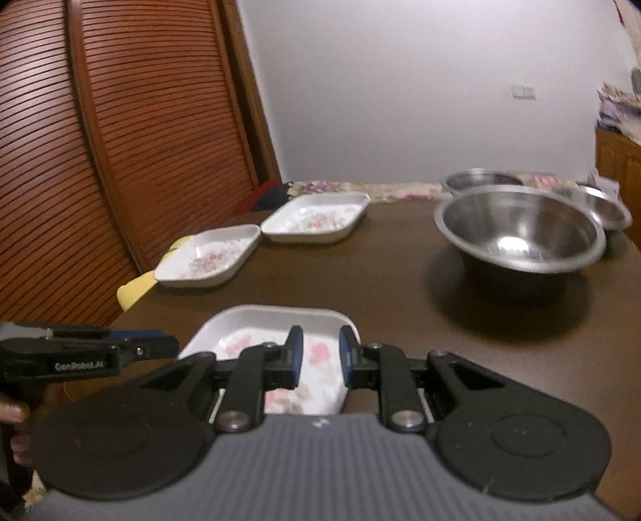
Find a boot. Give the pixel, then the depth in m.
No boot in view, so I can't say.
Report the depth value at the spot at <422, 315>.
approx. 0.243 m
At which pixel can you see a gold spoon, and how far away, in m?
I'd need a view that shows the gold spoon, and this one doesn't.
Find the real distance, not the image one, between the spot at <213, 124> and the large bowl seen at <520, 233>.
approx. 1.172 m
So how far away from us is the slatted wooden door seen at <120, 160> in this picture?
approx. 0.720 m
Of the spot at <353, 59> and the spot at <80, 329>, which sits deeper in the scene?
the spot at <353, 59>
